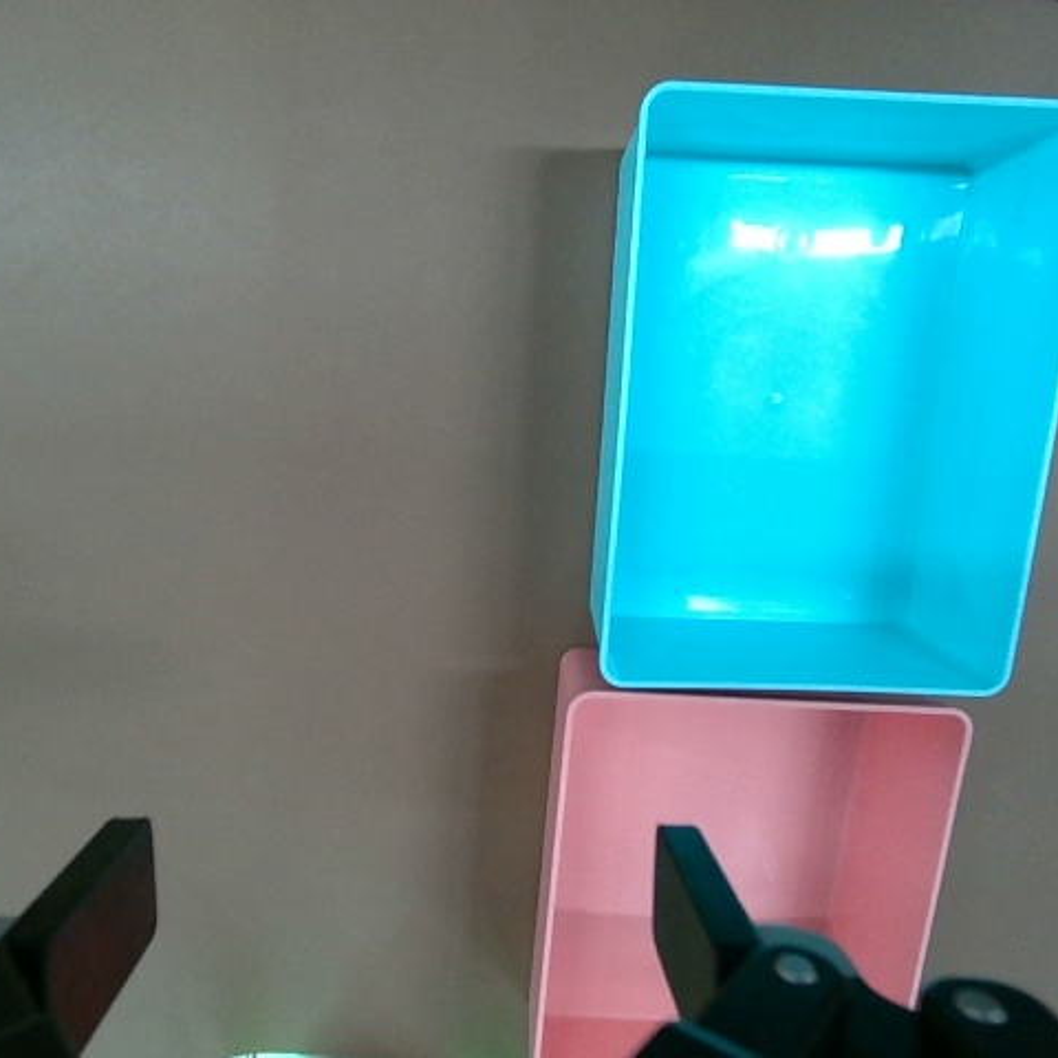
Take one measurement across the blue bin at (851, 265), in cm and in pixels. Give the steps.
Actual size ≈ 32.0 cm
Edges: (827, 690), (869, 94)
Size in the image = sqrt((869 - 827)^2 + (690 - 94)^2) = 597 px
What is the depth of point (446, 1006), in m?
0.648
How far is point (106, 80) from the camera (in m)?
0.501
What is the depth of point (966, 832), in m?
0.619
